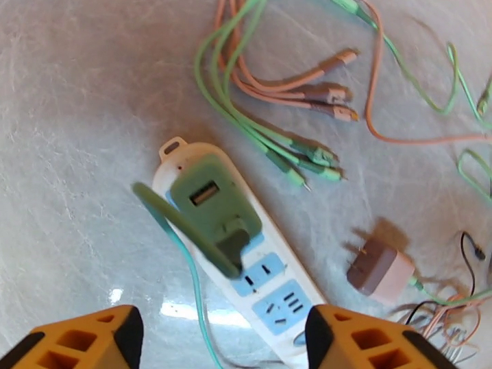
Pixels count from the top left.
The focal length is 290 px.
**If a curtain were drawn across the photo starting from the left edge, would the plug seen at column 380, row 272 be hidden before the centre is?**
no

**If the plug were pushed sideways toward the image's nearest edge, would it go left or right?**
right

